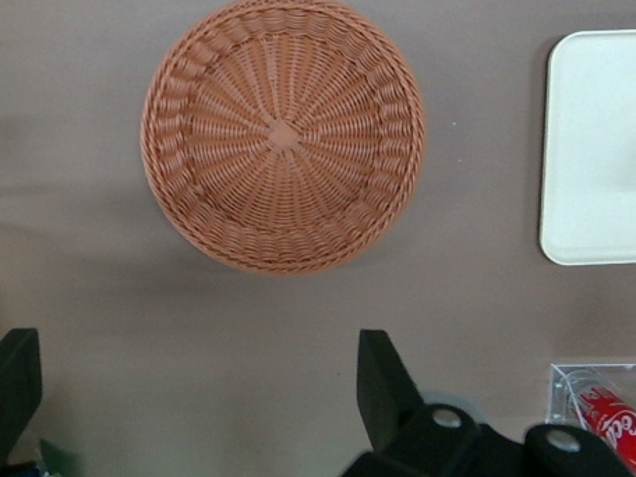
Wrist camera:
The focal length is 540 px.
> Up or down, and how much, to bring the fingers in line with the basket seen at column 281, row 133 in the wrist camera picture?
Up: 1.4 cm
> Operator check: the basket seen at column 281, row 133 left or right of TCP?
Right
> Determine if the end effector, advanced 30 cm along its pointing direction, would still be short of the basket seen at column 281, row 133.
Yes
